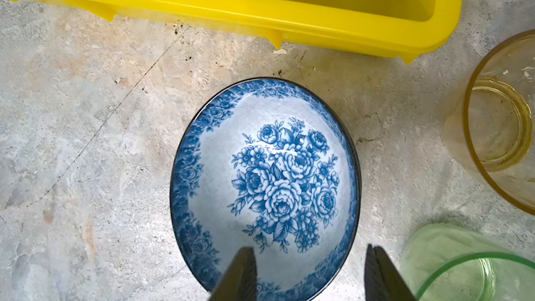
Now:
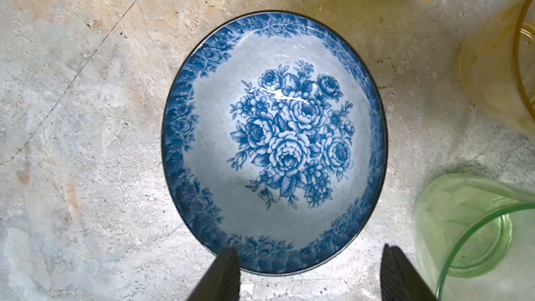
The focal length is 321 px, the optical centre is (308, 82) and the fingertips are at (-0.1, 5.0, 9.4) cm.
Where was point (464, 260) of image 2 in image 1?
out of view
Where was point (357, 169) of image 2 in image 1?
[340, 217]
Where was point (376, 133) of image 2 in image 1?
[352, 185]
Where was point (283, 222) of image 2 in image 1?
[274, 265]
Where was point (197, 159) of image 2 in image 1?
[201, 204]
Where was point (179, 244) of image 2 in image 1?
[182, 285]
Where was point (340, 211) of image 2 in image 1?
[323, 256]
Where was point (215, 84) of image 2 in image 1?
[219, 137]
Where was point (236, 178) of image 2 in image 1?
[235, 222]
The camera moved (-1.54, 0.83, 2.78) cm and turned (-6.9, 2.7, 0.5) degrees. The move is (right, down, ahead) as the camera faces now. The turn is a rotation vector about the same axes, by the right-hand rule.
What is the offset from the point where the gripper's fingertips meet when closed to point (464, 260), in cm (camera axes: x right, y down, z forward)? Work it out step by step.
Match in image 1: out of view, so can't triangulate
Depth by eye ≈ 21.0 cm
Right of the camera ≈ 10.1 cm
Down from the camera ≈ 10.9 cm
Offset = (right, down, depth) − fingertips = (10.1, 10.9, 21.0) − (-0.1, 5.0, 9.4) = (10.2, 5.9, 11.6) cm
If I closed now, would that point be between the fingertips? no
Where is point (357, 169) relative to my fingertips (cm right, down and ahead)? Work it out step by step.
Match in image 1: (340, 217)
Lens distortion: small
Without the rotation = (340, 217) rotated by (6.9, -2.7, -0.5) degrees = (325, 173)
Disparity in x = 325 − 357 = -32 px
Pixels from centre = 325 − 308 = 17 px
Depth = (focal length × move right − pixels from centre × move ahead) / disparity = (321 × (-1.54) − 17 × 2.78) / (-32) = (-494.34 − 47.26) / (-32) = -541.6 / (-32) = 16.9 cm
Right of the camera ≈ 2.6 cm
Down from the camera ≈ 4.3 cm
Offset = (right, down, depth) − fingertips = (2.6, 4.3, 16.9) − (-0.1, 5.0, 9.4) = (2.7, -0.7, 7.5) cm
If I closed now, would that point be between the fingertips? no
